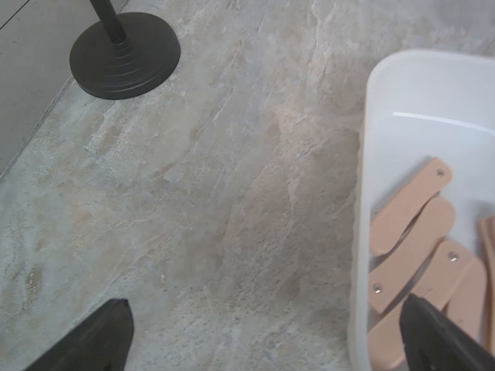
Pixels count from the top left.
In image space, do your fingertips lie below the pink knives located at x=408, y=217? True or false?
True

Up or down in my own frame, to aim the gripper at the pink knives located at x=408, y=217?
Down

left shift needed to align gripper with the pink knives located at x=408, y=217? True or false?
False

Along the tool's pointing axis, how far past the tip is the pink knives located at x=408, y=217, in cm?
11.5 cm

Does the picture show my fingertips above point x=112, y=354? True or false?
True

